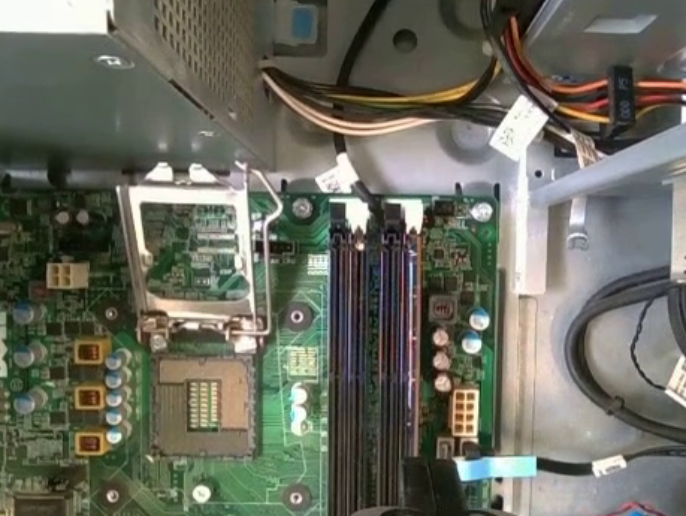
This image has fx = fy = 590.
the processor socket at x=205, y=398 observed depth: 24.0 centimetres
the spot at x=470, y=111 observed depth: 23.4 centimetres
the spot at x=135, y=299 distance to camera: 24.2 centimetres
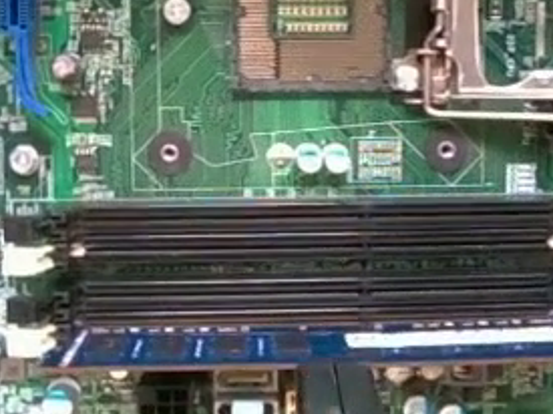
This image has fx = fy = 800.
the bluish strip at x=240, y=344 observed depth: 20.1 centimetres
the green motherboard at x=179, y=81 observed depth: 21.0 centimetres
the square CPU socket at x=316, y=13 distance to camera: 20.8 centimetres
